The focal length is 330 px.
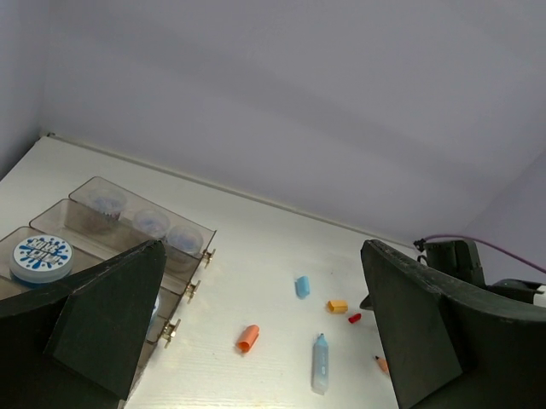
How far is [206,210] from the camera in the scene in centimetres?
72.4

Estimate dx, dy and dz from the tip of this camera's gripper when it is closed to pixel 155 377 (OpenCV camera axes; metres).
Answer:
(-0.145, 0.195, 0.268)

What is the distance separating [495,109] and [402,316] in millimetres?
918

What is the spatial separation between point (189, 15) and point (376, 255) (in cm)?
64.8

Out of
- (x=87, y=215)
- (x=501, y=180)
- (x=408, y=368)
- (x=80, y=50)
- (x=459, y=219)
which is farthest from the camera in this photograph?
(x=459, y=219)

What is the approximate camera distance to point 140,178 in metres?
0.708

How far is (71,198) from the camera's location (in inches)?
19.77

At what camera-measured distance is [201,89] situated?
703mm

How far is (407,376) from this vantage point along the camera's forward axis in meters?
0.102

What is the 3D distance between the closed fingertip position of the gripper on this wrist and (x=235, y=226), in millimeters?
586

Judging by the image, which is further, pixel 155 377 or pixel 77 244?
pixel 77 244

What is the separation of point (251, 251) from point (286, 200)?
0.858 ft

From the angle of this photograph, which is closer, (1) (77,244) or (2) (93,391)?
(2) (93,391)

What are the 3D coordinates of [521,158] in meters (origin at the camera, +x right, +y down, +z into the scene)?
(0.687, -0.141, 0.922)

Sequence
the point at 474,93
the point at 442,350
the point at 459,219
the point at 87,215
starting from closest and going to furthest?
the point at 442,350, the point at 87,215, the point at 474,93, the point at 459,219

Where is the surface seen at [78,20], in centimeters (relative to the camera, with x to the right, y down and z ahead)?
(-35.7, -34.3, 60.0)

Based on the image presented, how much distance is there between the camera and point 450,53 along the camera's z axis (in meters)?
0.720

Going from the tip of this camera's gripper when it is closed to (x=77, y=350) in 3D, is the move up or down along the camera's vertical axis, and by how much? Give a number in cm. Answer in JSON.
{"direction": "down", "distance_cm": 2.1}

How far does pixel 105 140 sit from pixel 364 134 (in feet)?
1.981

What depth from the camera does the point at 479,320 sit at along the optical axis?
6.5cm

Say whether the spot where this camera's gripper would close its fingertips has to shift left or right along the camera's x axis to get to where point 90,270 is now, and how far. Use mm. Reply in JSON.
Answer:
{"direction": "left", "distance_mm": 53}

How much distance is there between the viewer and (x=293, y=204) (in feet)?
3.021

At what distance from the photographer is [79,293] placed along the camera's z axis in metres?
0.088

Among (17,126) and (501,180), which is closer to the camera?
(17,126)

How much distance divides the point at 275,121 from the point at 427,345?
72.0cm

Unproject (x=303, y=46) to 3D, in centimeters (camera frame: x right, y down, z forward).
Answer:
(5.6, -33.2, 67.5)

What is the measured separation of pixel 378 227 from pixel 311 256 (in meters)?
0.343
